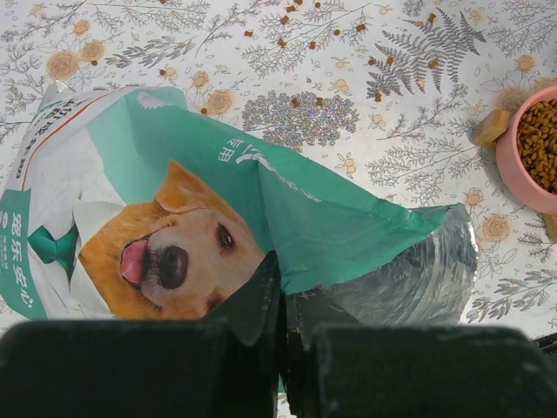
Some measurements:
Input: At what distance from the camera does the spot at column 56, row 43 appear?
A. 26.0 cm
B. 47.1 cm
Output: B
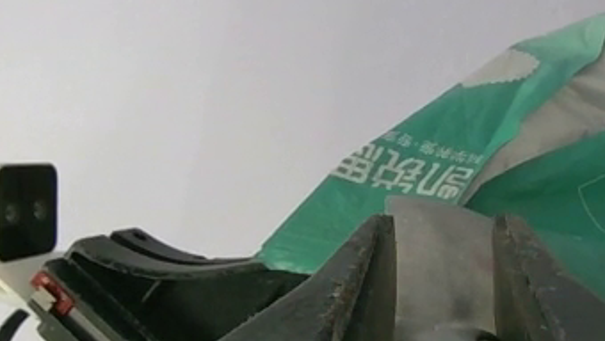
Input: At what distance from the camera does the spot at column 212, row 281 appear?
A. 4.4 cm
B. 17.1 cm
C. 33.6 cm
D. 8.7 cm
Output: C
